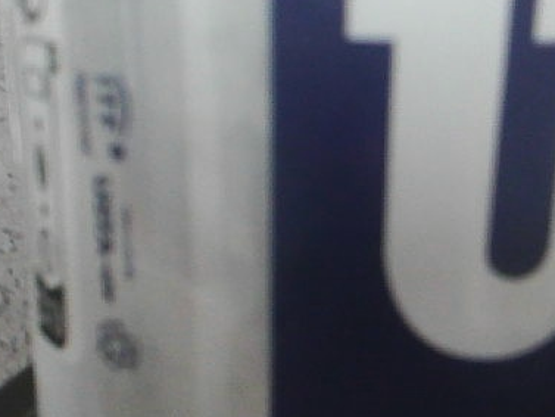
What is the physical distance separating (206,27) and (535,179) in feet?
0.087

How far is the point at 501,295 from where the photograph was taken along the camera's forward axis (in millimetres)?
56

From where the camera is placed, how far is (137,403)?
0.063 metres

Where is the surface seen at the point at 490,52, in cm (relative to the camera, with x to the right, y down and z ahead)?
(1.5, -1.1, 4.9)

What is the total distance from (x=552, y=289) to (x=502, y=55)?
20 millimetres

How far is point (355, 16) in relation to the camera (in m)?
0.048

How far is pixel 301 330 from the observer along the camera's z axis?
5.6cm

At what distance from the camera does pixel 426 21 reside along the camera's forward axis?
0.048 metres

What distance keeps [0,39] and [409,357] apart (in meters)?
0.166

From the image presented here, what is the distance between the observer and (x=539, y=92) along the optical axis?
0.051m

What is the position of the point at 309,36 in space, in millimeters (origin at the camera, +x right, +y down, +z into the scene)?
(2, -12, 49)

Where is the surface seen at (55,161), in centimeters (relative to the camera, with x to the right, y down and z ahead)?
(-1.8, -0.4, 6.2)

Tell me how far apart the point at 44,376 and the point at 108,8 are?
0.121 ft

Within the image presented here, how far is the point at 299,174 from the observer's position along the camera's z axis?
0.052 meters

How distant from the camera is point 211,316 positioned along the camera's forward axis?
5.7cm

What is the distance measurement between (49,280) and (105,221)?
0.011 metres

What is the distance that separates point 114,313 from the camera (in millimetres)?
62
